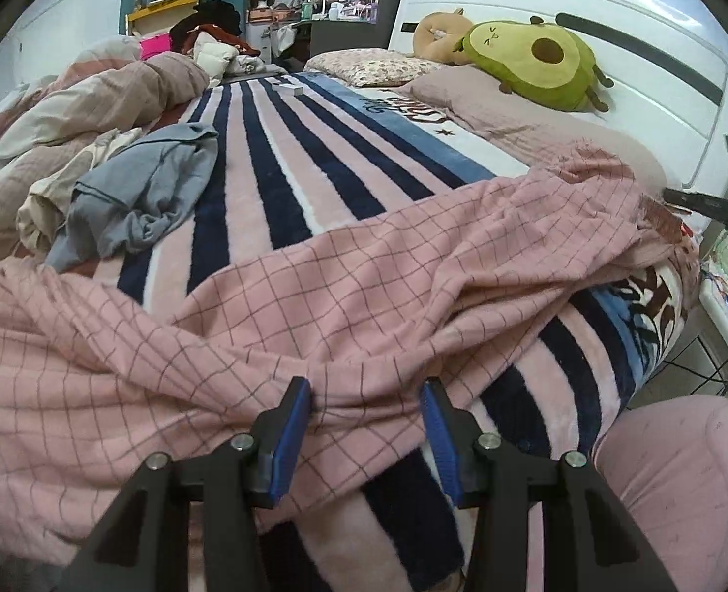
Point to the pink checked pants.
(280, 309)
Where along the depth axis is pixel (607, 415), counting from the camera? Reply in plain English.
Pixel (607, 415) sits about 6.1 in away.
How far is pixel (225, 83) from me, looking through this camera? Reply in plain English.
Maybe 52.3 in.
